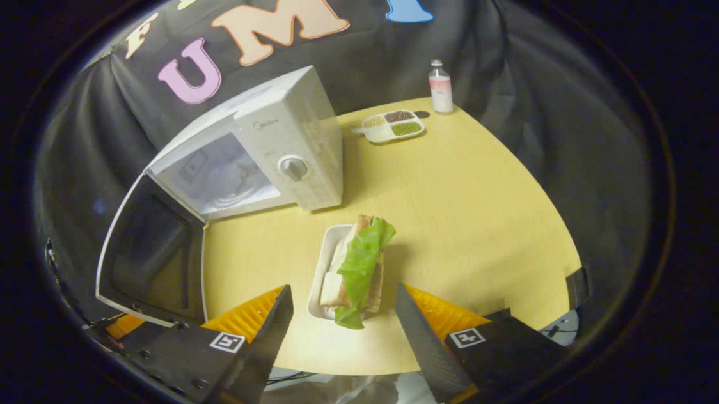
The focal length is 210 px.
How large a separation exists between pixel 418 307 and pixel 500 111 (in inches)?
35.91

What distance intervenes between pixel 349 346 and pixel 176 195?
0.520 meters

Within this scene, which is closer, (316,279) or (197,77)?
(316,279)

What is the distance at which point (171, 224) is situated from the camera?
34.1cm

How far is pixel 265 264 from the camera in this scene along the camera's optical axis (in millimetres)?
337

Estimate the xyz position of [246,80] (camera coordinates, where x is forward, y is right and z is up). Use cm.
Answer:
(49.5, -36.5, 47.2)

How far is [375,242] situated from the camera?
19.3cm

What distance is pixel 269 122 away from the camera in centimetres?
22.6

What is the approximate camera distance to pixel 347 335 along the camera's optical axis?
0.727 ft

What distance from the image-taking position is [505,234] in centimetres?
25.2

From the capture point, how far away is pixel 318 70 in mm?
515

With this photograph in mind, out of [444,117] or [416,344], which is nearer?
[416,344]

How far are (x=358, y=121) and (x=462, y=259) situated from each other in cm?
52.0

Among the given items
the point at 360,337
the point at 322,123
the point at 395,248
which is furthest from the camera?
the point at 322,123

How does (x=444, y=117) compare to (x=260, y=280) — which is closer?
(x=260, y=280)

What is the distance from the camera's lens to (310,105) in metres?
0.299

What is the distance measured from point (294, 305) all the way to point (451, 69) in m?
0.858

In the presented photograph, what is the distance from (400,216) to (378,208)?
0.045 metres

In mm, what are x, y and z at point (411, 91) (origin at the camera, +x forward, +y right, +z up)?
(598, 189, 432)

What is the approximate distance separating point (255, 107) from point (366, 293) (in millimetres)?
268

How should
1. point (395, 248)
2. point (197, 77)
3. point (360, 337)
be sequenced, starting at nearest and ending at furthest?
1. point (360, 337)
2. point (395, 248)
3. point (197, 77)

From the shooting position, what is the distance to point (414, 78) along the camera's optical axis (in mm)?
558

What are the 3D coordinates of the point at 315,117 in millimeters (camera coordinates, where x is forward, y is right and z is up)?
(313, -72, 162)
